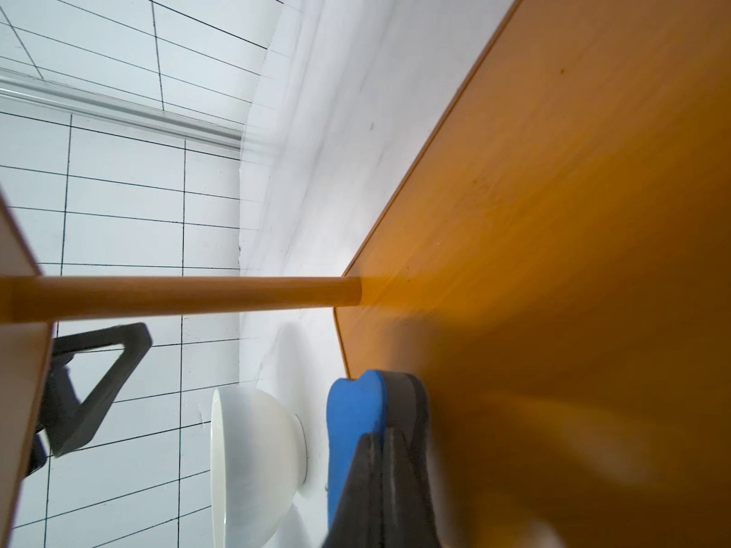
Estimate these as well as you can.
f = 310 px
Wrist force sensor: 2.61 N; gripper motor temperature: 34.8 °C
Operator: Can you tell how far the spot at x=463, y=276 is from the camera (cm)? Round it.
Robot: about 11 cm
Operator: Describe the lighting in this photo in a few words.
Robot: Bright, with a soft sheen on the wood.
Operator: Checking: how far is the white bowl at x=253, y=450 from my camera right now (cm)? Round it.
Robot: about 22 cm
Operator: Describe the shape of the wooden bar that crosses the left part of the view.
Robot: It is a long, straight, round rod.
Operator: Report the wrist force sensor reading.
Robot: The wrist force sensor reads 2.61 N.
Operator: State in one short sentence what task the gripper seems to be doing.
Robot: The gripper seems to be reaching for or grasping a blue and dark grey object beside a wooden panel.
